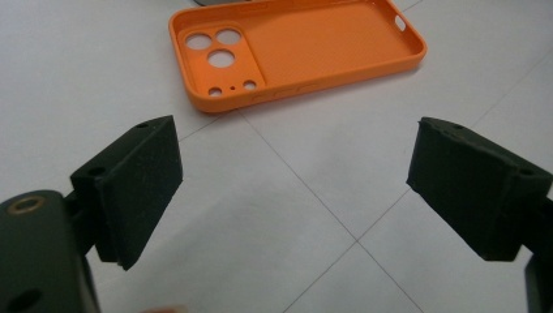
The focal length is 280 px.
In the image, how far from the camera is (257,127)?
15.3 centimetres

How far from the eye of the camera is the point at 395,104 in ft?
0.557

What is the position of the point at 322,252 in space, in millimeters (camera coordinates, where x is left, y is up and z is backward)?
(-20, -42, -125)

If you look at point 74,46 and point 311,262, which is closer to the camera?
point 311,262

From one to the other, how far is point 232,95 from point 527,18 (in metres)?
0.250

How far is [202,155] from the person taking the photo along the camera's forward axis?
14.2 centimetres

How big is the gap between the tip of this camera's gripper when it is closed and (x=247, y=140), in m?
0.046

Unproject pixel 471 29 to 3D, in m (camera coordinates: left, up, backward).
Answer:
(-0.147, 0.097, -0.213)

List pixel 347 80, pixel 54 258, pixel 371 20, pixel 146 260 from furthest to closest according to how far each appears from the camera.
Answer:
1. pixel 371 20
2. pixel 347 80
3. pixel 146 260
4. pixel 54 258

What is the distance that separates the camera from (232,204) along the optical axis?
131 millimetres

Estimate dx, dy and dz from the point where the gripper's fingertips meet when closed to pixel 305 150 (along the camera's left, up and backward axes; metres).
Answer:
(-0.011, -0.001, -0.041)

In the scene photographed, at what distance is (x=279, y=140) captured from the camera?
5.92 inches

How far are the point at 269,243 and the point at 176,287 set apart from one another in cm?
4.1

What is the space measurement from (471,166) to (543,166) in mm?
135

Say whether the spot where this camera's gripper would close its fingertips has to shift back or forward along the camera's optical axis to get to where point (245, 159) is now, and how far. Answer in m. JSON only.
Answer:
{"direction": "forward", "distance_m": 0.036}

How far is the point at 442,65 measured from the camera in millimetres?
190

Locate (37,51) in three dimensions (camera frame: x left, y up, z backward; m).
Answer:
(0.141, 0.062, -0.165)

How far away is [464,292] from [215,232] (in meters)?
0.111

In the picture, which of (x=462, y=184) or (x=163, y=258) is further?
(x=163, y=258)

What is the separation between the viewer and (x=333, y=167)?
14.5 centimetres

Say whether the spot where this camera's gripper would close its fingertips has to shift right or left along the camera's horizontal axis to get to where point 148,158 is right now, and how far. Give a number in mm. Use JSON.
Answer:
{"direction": "left", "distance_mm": 40}

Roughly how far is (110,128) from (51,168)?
3.1 centimetres

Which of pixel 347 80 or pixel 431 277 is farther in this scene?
pixel 347 80

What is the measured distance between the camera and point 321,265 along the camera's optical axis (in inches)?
4.80

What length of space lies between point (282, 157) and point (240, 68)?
0.063 m

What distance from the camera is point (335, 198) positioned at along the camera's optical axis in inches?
5.40

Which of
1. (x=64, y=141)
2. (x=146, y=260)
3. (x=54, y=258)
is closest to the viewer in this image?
(x=54, y=258)
